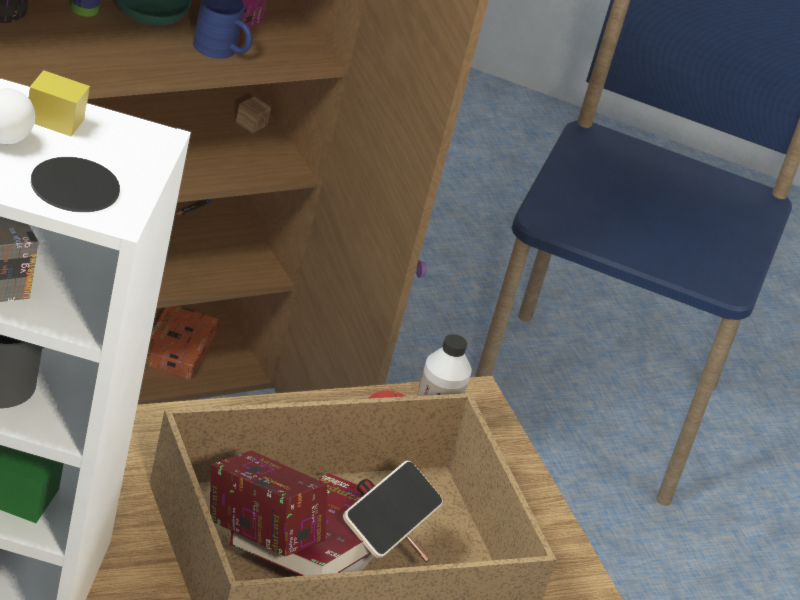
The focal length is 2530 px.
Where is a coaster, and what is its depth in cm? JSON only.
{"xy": [75, 184], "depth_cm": 252.6}
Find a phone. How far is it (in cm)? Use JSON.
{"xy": [393, 509], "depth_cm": 300.5}
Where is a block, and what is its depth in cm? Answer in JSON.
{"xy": [58, 103], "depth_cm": 257.8}
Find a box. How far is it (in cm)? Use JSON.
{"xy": [268, 502], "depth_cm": 288.9}
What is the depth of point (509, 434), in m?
3.316
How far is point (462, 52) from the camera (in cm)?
372.0
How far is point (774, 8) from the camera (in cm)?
441.7
